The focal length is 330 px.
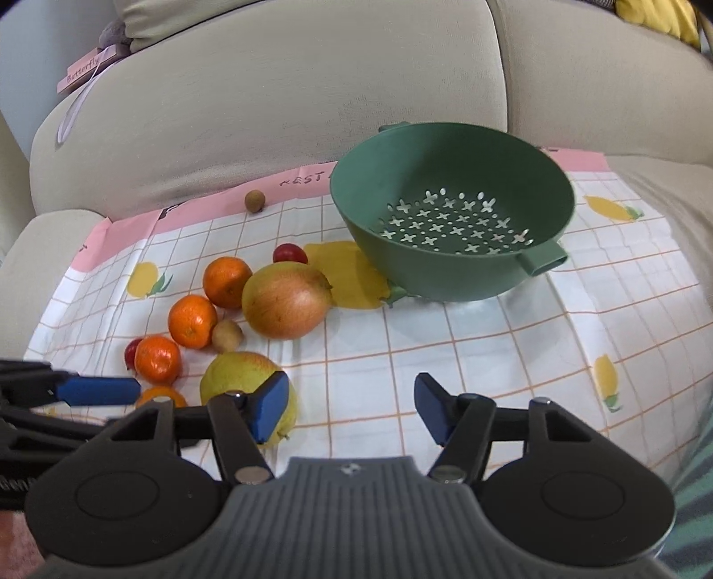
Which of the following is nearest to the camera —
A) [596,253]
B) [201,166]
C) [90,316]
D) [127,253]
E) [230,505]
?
[230,505]

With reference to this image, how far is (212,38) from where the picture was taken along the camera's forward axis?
1.171 ft

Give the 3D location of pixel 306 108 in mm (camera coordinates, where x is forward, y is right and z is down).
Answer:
(419, -65, -272)

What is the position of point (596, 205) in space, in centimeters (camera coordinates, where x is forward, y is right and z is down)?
(30.9, 29.2, -11.2)

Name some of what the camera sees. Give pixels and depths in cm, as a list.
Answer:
- colander (450, 214): 32.7 cm

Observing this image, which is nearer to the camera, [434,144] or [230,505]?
[230,505]

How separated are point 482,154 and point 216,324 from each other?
0.300 metres

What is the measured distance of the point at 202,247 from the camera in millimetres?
365

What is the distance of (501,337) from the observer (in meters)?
0.238

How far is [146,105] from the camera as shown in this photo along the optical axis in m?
0.400

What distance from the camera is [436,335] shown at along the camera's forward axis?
0.249 meters

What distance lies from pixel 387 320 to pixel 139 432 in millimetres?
213

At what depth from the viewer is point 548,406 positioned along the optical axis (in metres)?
0.078

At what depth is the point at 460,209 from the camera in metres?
0.329

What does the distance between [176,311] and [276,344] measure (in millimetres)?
91

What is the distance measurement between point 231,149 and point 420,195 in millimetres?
300

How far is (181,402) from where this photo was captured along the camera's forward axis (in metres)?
0.229
